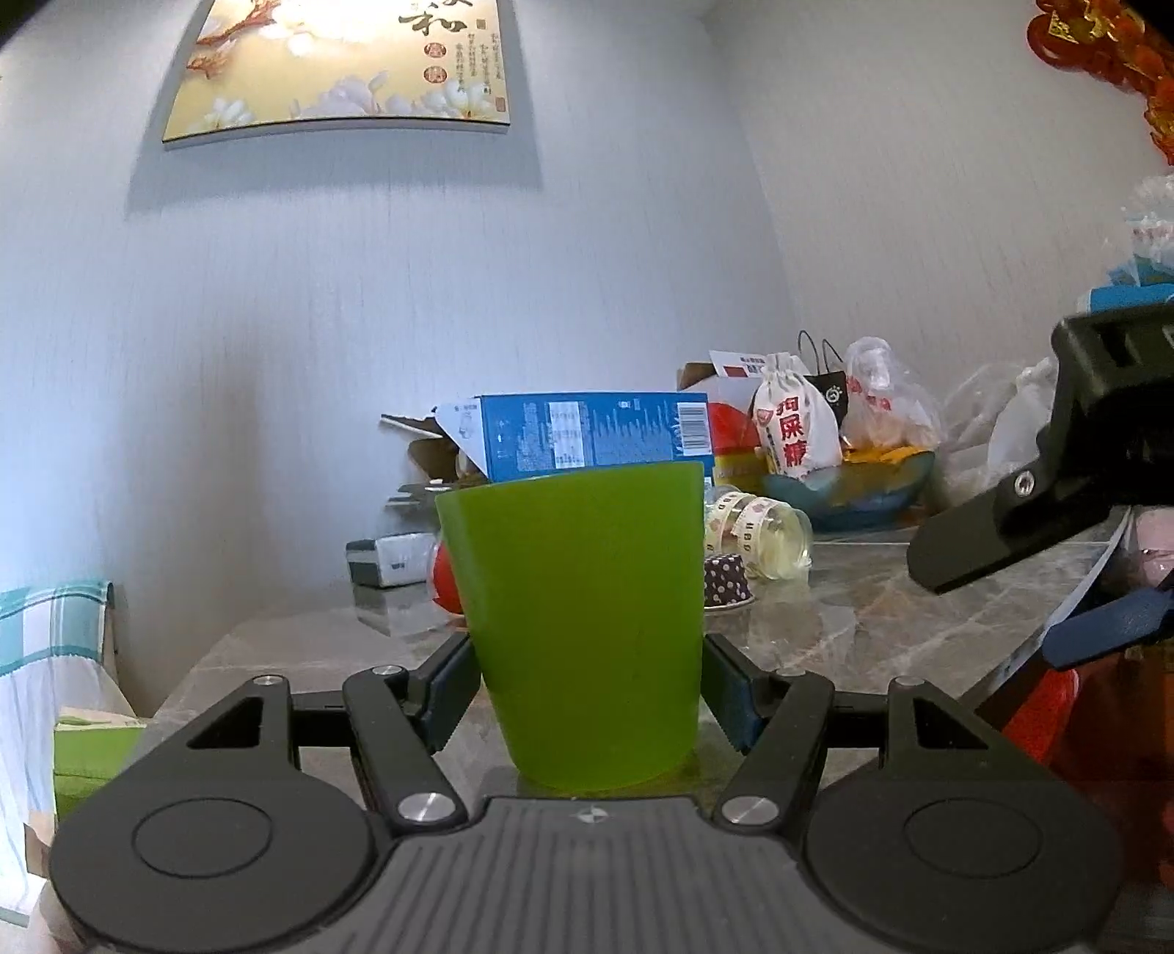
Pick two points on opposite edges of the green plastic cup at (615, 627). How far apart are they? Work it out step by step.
Real size ≈ 5.8 cm
Endpoints: (474, 648), (703, 615)
Size in pixels = √((703 - 474)² + (648 - 615)²) = 231 px
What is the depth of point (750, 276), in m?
1.126
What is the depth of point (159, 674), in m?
0.614
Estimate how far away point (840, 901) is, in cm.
4.0
